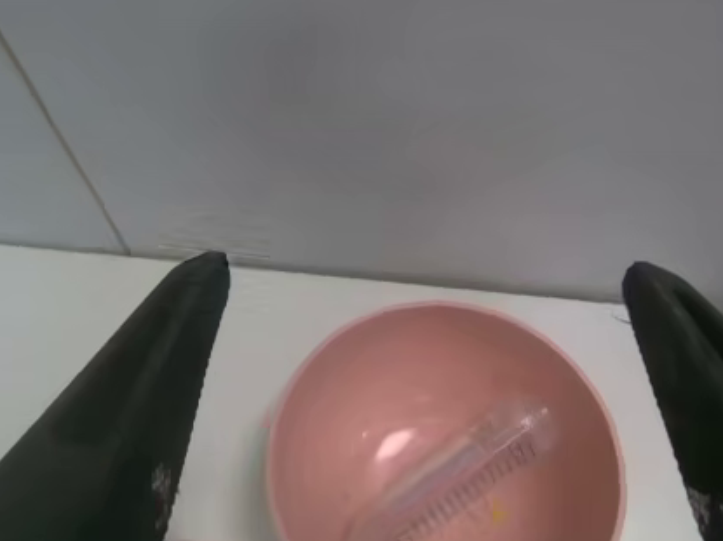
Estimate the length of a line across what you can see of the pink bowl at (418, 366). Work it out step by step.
Physical span ~ 14.9 cm
Edge pixels: (269, 445), (619, 456)
Apparent span = sqrt((619 - 269)**2 + (456 - 445)**2) = 350 px
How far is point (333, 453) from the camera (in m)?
0.288
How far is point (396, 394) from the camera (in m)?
0.305
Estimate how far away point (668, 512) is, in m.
0.298
